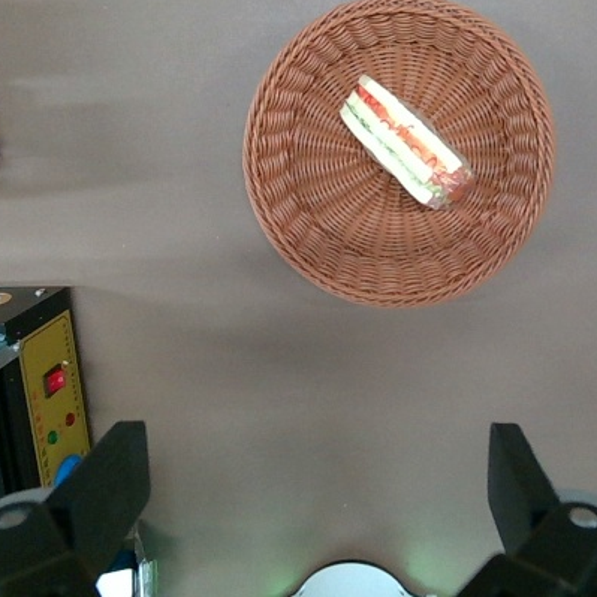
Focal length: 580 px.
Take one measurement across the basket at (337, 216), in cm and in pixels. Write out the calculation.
Physical size ~ 28.8 cm
Opposite edges: (244, 150), (552, 150)
Apparent size = 552 - 244 = 308 px
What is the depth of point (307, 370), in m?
0.657
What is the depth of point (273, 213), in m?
0.569
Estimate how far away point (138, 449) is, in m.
0.143
